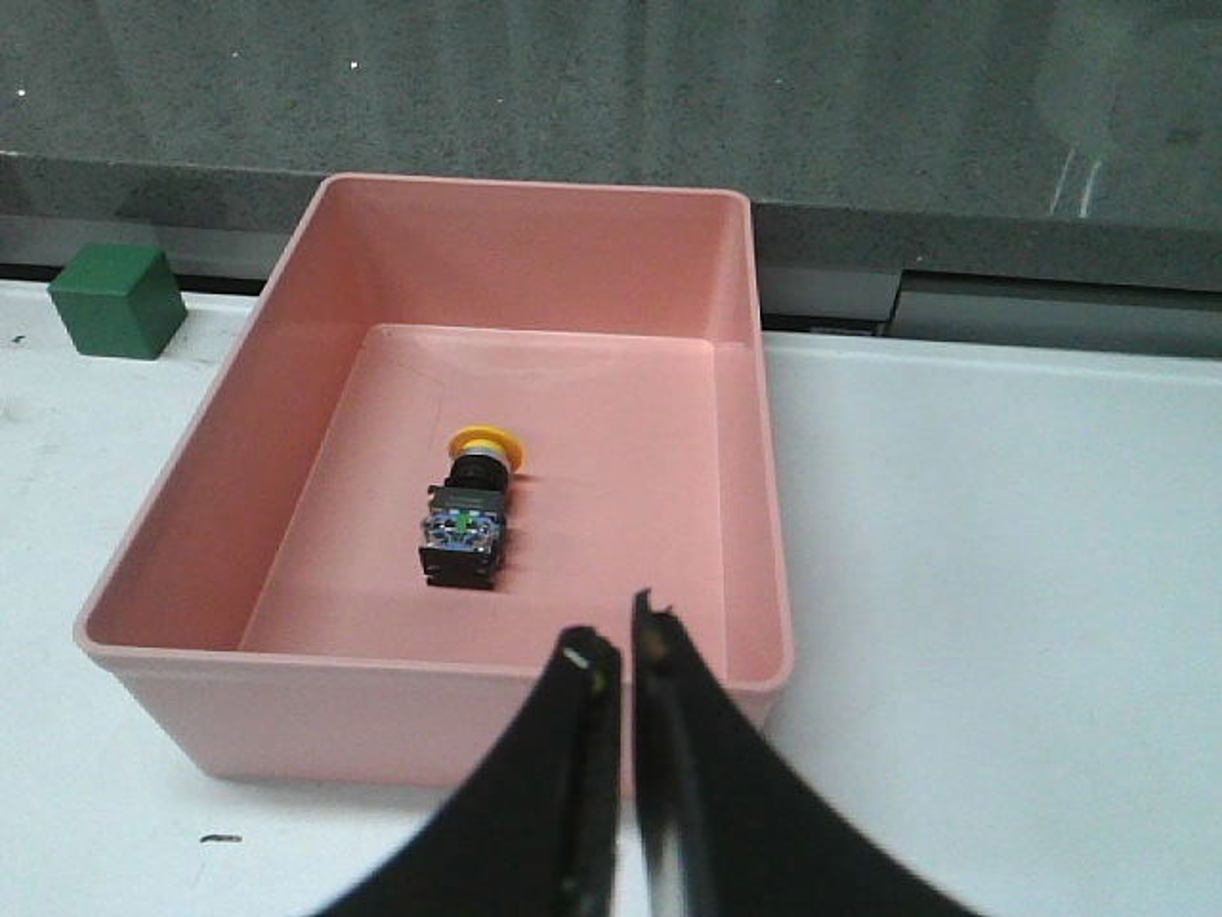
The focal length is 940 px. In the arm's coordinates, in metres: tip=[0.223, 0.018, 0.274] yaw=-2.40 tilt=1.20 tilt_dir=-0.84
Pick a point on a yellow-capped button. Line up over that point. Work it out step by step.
Yellow-capped button: pixel (468, 512)
Going straight down, the gripper lands: below the image
Gap right in the image ≈ -0.068 m
Gap up in the image ≈ 0.240 m
Image right, in the arm's axes = (cos(yaw), sin(yaw)) = (cos(-2.40), sin(-2.40)) = (-0.737, -0.675)
Image up, in the arm's axes = (-sin(yaw), cos(yaw)) = (0.675, -0.737)
Move = gap right × image right + gap up × image up = -0.068 × (-0.737, -0.675) + 0.240 × (0.675, -0.737) = (0.212, -0.131) m
Goal = tip + move = (0.223, 0.018) + (0.212, -0.131) = (0.435, -0.113) m
Length of the move = √(0.212² + (-0.131)²) = 0.249 m
Lined up before moving (within 0.02 m)? 0.249 ≥ 0.02, so no
